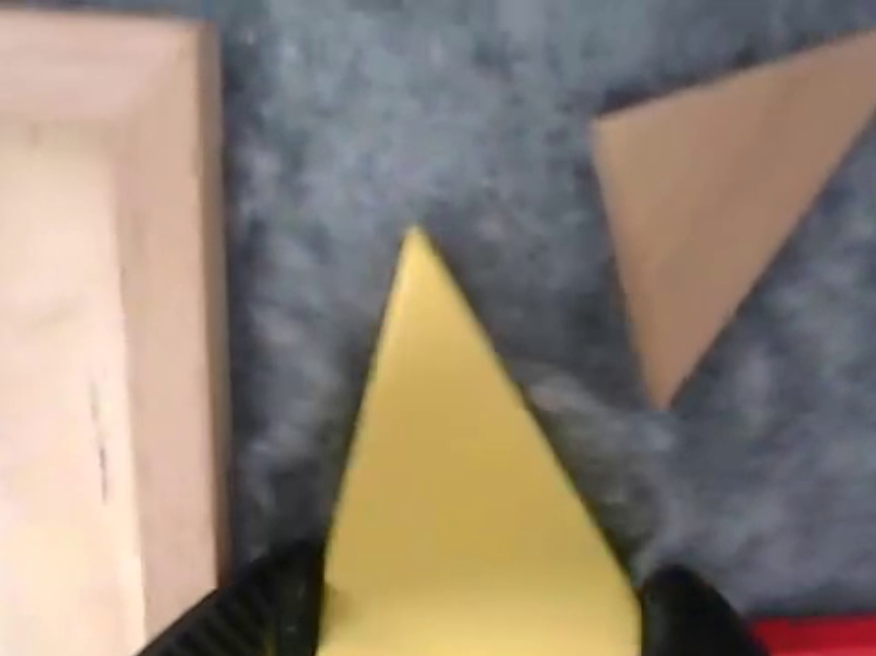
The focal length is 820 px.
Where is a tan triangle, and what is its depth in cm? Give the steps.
Location: (730, 173)
Opposite edges: (646, 103), (802, 215)
Size in pixels = sqrt((802 - 646)**2 + (215 - 103)**2) = 192 px
True size ~ 2.1 cm
Distance from the camera = focal length * true size / size in pixels = 820 * 2.1 / 192 = 9.0 cm
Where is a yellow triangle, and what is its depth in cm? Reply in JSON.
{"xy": [453, 530], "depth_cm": 10.8}
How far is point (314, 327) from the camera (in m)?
0.104
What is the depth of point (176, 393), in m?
0.098
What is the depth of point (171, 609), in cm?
11.2
